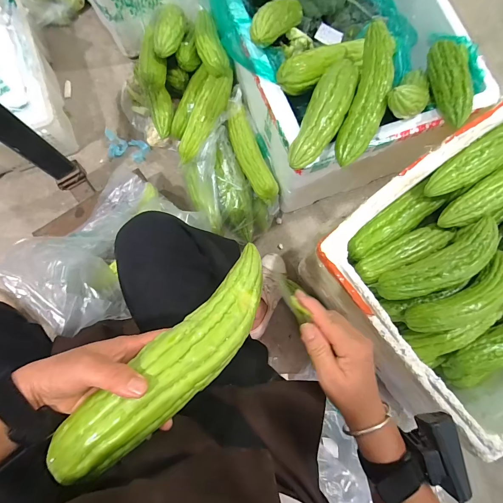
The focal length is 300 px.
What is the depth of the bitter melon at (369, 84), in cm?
54.3
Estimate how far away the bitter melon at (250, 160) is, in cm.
74.6
